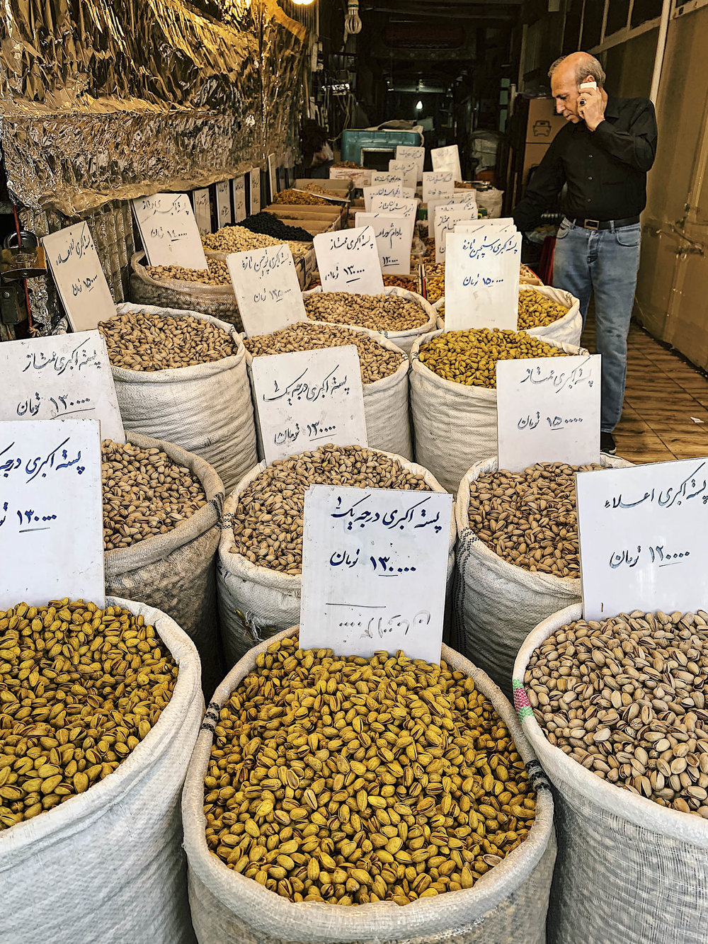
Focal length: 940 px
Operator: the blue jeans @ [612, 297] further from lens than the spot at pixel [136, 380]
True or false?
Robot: True.
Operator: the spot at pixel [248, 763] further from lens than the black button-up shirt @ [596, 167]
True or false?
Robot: False.
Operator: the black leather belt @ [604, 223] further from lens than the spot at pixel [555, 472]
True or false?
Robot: True.
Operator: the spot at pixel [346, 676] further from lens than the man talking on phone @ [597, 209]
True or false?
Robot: False.
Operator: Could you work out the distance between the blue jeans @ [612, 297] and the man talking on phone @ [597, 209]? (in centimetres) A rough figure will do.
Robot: 36 centimetres.
